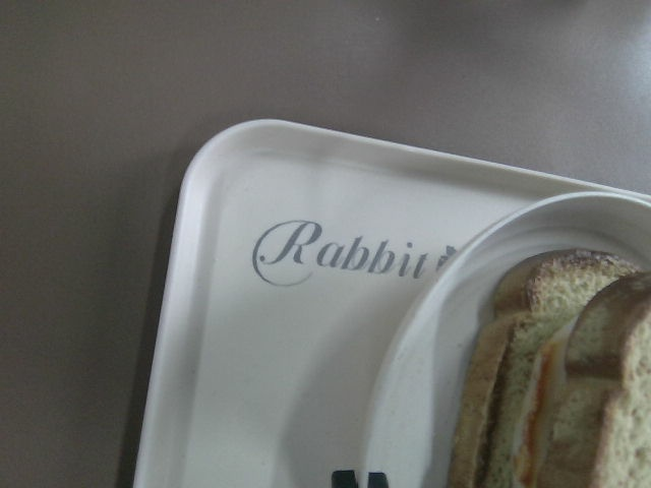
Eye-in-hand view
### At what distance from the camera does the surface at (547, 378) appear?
15.3 centimeters

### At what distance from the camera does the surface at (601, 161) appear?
24.5 centimeters

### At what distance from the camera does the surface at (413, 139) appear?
21.8 centimeters

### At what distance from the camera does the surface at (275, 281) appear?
18.9 centimeters

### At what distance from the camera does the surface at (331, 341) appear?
19.1 centimeters

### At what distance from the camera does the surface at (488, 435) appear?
16.4 centimeters

